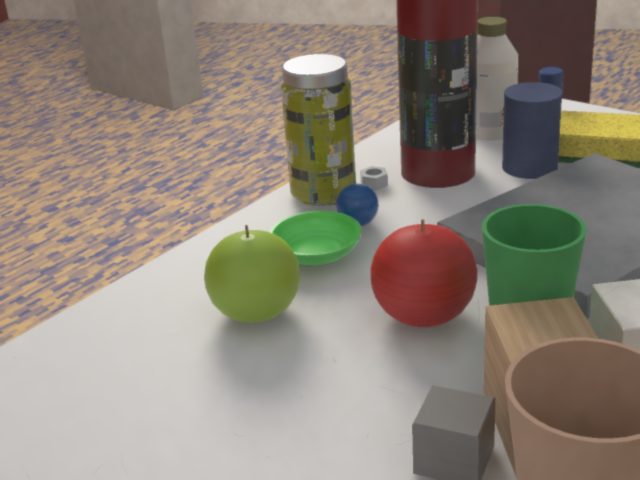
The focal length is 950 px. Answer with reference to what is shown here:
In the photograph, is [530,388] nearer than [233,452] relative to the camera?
Yes

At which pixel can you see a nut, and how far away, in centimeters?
[374,177], 94.3 centimeters

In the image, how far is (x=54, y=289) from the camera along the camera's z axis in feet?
8.078

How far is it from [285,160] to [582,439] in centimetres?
266.7

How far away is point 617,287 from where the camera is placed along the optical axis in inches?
25.85

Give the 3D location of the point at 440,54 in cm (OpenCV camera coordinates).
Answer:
(11.1, -17.1, 87.8)

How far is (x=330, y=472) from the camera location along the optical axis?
59.8 cm

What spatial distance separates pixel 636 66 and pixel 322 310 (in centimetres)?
322.1

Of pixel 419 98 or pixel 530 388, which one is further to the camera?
pixel 419 98

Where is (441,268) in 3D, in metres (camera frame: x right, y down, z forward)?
(0.088, 0.021, 0.689)

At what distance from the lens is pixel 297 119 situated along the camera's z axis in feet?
2.894

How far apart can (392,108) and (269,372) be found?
2817 mm

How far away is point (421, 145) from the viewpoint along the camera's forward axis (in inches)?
36.52

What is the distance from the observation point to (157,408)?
66.6 centimetres

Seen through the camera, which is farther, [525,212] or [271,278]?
[271,278]

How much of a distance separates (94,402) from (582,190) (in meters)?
0.473

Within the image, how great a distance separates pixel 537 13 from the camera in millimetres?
2337

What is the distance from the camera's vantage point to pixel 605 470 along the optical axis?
1.529 feet

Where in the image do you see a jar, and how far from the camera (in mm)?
(318, 128), 880 mm
